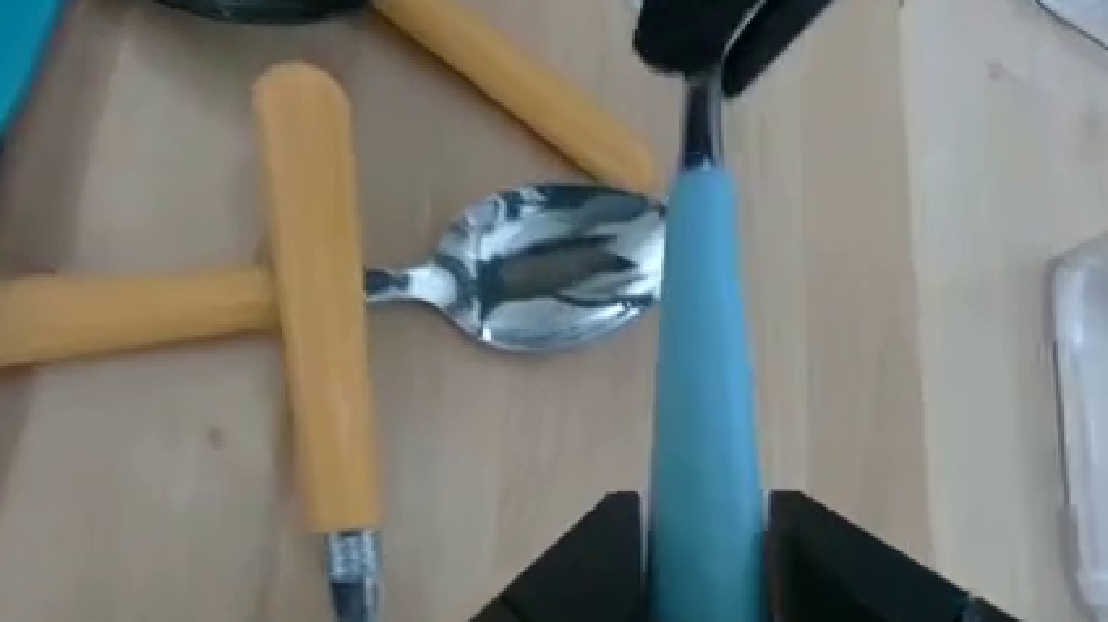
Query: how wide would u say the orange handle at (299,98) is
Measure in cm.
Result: ~1.5 cm
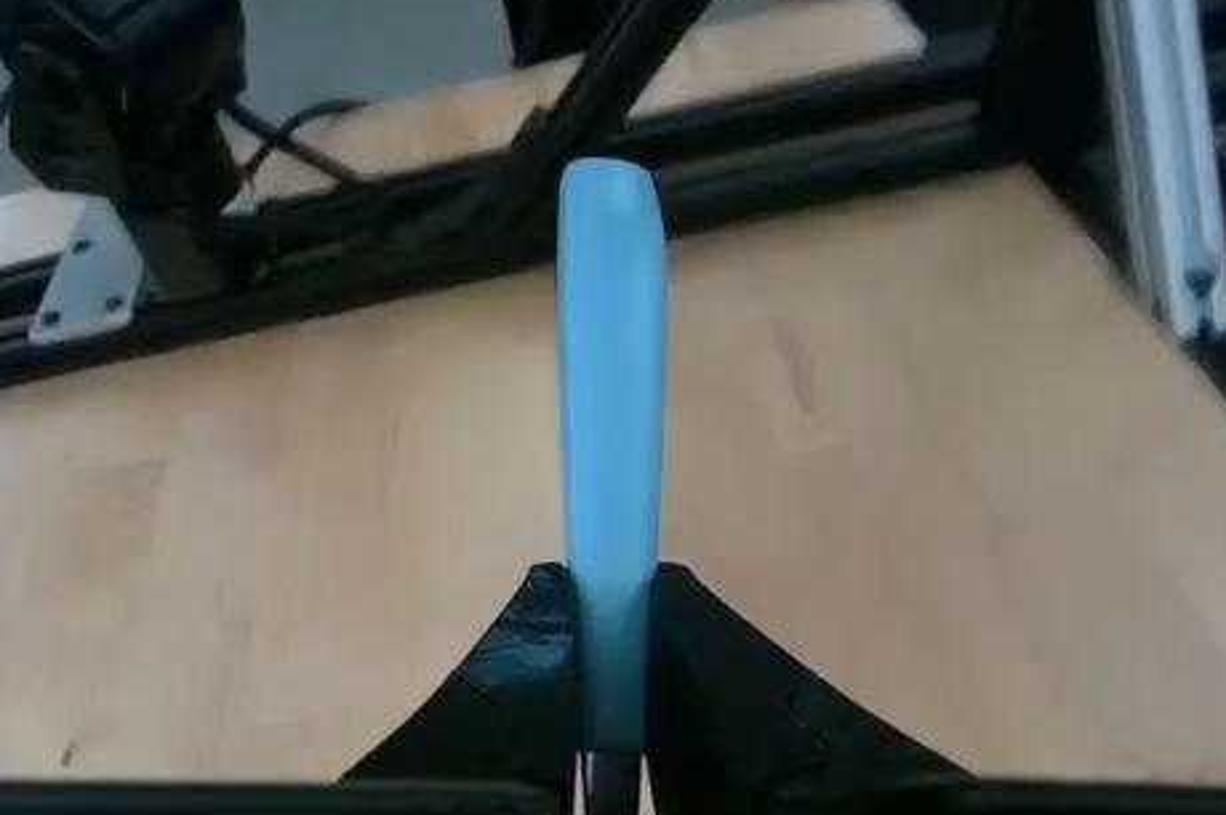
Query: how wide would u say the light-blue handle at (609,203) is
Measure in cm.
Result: ~1.2 cm
